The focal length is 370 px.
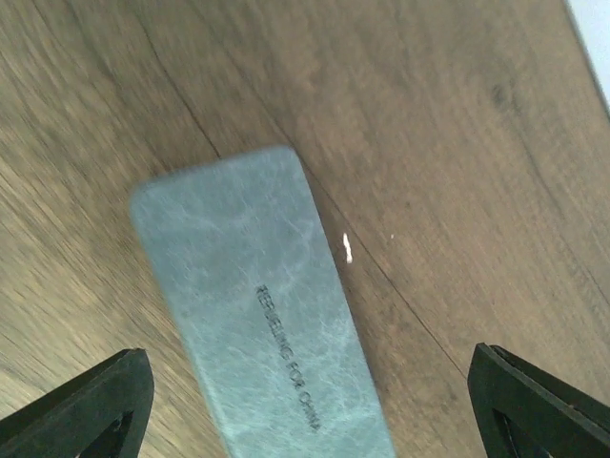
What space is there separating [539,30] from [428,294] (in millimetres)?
197

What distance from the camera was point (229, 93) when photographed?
6.61 inches

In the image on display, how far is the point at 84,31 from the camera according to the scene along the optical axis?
0.473 ft

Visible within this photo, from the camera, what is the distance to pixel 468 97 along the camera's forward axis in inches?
8.93

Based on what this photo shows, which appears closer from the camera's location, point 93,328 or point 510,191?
point 93,328

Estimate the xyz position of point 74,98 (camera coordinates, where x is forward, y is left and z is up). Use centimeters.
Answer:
(14.4, 9.1, 5.2)

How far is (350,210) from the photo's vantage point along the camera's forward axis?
196mm

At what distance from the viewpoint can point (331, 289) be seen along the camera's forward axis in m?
0.15

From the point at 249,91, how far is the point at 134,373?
0.13m

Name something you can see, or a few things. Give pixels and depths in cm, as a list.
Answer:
- case (262, 315): 14.3 cm

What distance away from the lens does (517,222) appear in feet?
0.82

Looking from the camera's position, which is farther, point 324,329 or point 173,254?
point 324,329

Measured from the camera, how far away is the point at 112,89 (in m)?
0.15

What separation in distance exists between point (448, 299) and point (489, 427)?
0.15 m

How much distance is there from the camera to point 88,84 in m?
0.14

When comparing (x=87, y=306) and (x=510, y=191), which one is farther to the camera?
(x=510, y=191)

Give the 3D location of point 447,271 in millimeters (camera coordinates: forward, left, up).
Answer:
(226, -84, -24)

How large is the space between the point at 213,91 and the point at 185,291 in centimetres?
9.0
